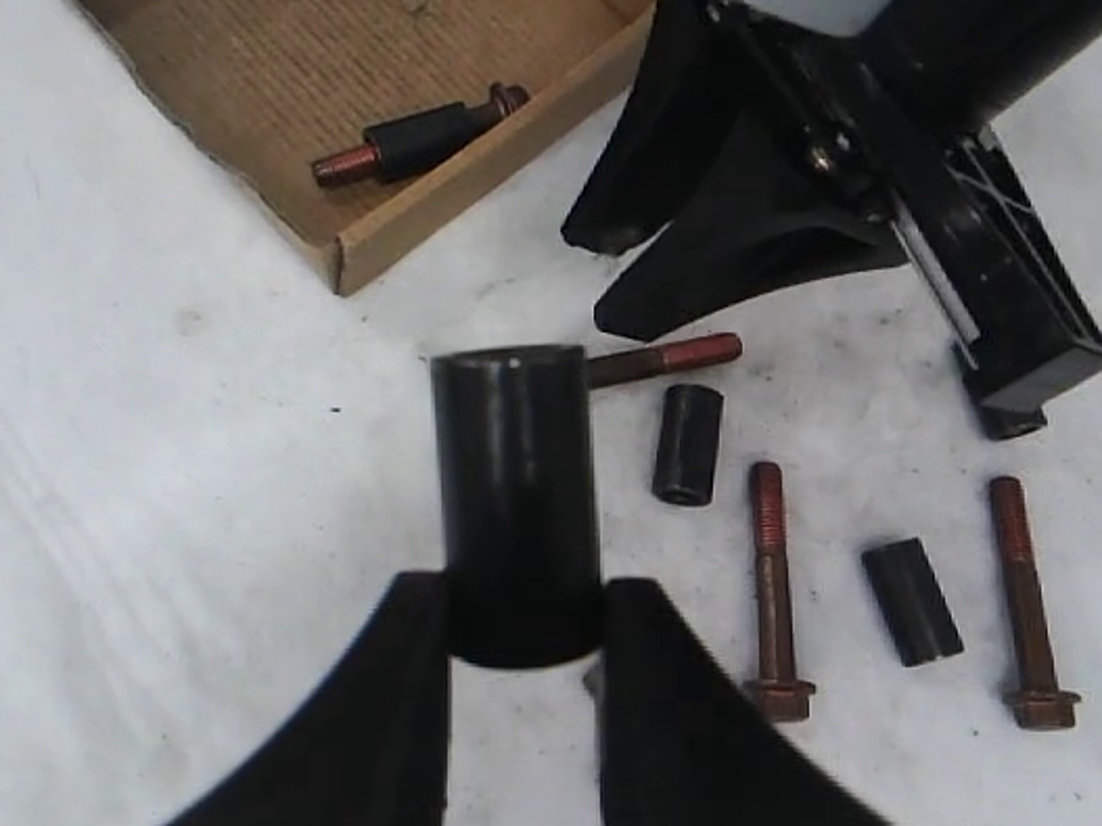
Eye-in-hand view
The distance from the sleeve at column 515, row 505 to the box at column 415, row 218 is 20.6 cm.
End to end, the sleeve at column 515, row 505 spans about 3.4 cm.
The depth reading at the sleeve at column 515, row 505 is 10.9 cm.
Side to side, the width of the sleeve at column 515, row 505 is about 1.7 cm.
